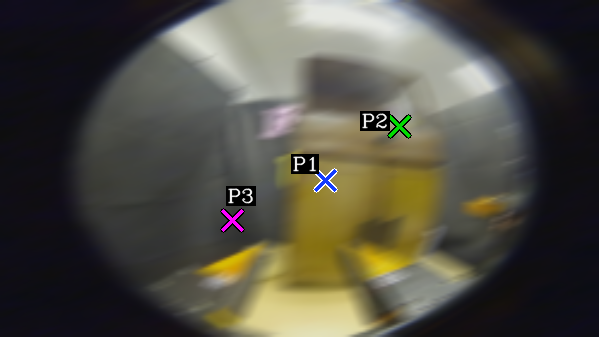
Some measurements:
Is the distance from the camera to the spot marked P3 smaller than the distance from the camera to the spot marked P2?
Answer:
No
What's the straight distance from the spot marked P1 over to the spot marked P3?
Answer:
871 mm
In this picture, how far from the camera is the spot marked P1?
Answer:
367 mm
